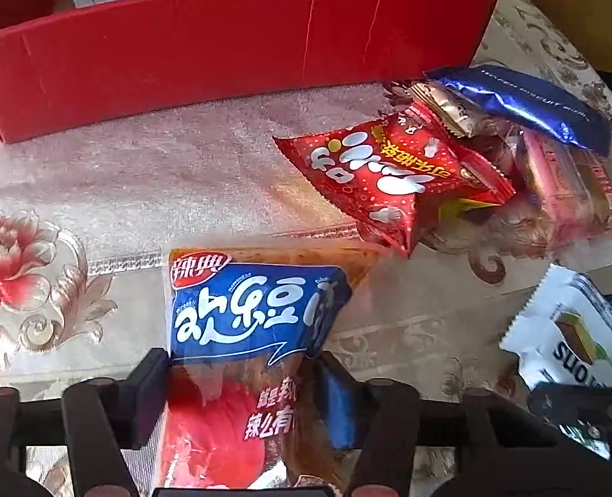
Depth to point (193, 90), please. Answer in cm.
21.6 cm
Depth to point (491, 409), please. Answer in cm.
8.8 cm
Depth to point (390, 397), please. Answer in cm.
9.5 cm
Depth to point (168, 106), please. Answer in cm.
22.0 cm
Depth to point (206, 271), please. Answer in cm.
13.0 cm
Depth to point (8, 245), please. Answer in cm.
17.1 cm
